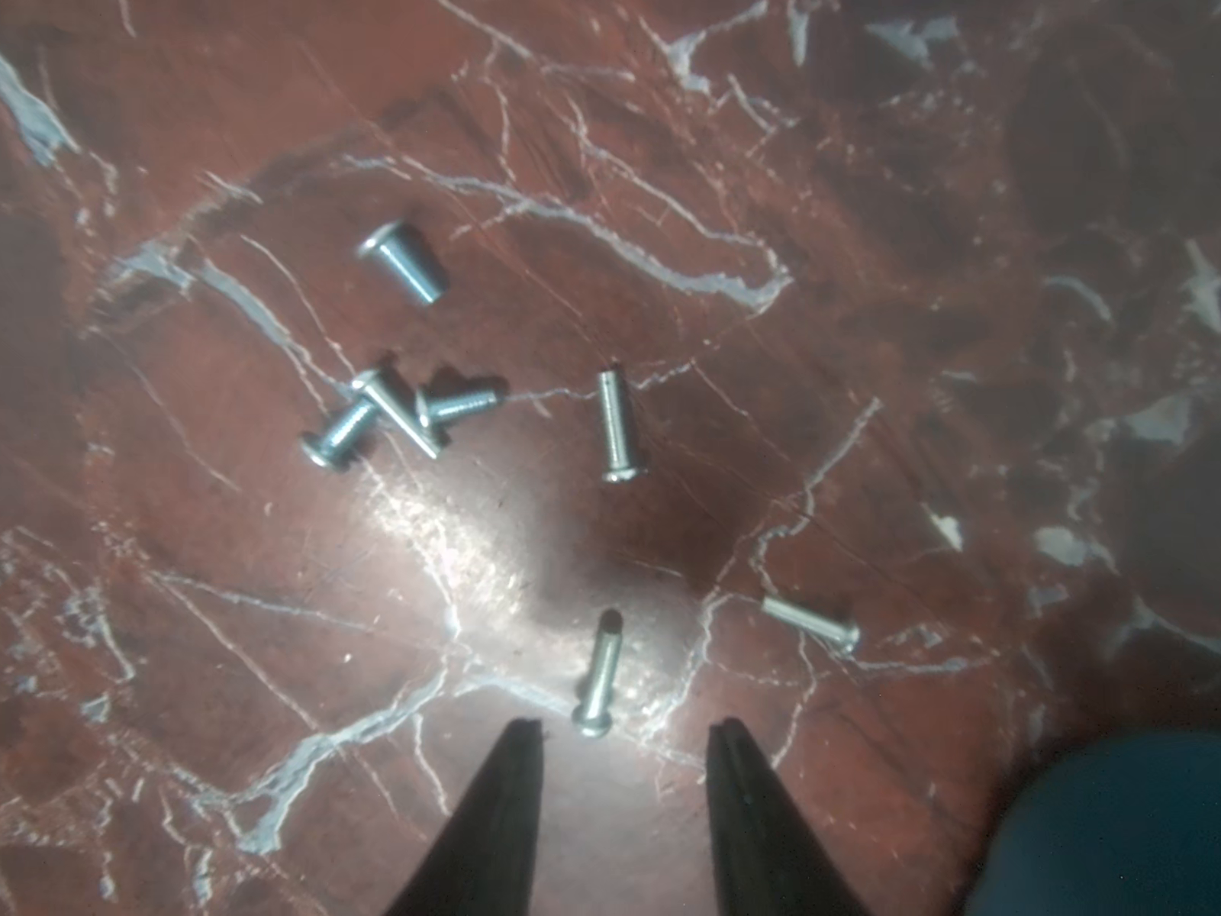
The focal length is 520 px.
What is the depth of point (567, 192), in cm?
10.4
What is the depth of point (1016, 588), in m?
0.120
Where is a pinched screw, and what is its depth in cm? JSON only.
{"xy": [591, 717], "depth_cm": 12.8}
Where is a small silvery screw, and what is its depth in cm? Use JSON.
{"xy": [840, 634], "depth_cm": 11.8}
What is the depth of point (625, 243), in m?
0.106
